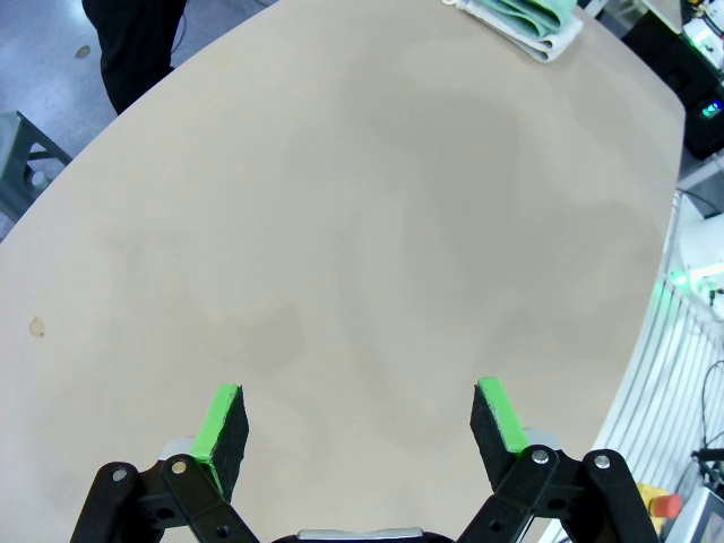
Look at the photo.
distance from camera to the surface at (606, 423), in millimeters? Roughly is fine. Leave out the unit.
509

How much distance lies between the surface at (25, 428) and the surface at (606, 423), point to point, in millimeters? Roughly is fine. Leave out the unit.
711

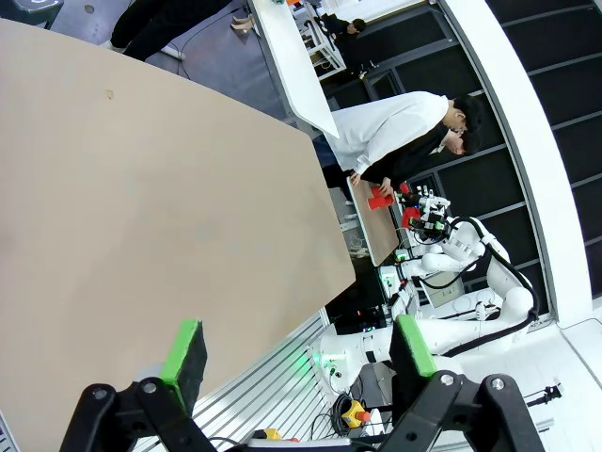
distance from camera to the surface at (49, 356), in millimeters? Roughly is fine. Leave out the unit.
278

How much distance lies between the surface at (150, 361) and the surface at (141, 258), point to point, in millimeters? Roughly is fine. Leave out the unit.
142

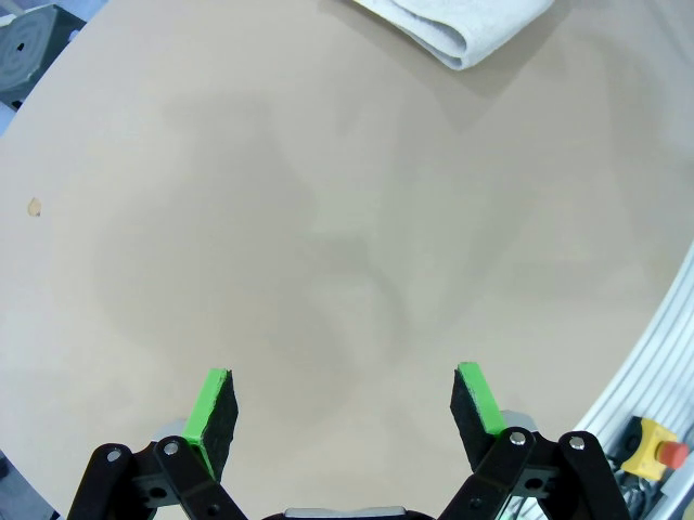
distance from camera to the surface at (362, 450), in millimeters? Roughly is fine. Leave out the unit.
286

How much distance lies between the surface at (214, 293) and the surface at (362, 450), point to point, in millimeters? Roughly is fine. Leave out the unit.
166

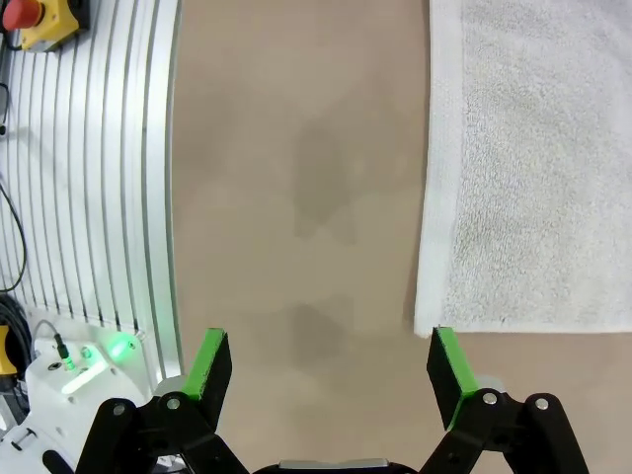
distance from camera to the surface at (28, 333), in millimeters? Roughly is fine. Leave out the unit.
420

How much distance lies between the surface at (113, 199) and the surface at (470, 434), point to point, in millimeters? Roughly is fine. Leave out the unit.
394

